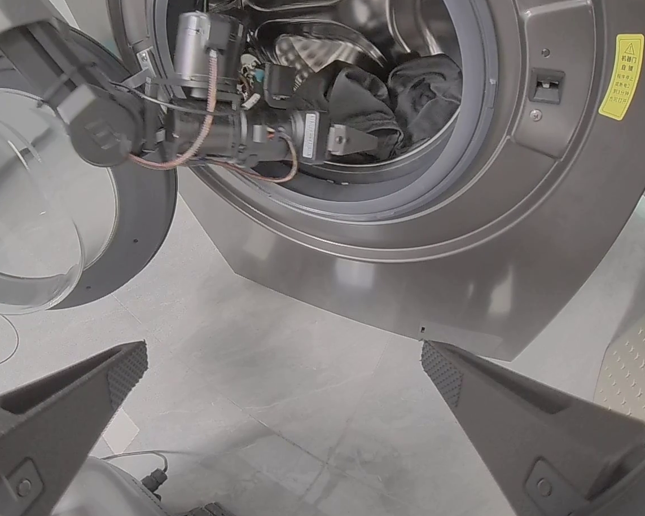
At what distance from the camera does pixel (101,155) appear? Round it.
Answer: About 17 centimeters
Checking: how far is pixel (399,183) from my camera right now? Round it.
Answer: About 30 centimeters
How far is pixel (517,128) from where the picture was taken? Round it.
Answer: About 18 centimeters
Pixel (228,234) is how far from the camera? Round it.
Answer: About 52 centimeters
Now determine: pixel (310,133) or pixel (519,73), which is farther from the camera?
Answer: Pixel (310,133)
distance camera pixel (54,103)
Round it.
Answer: About 13 centimeters
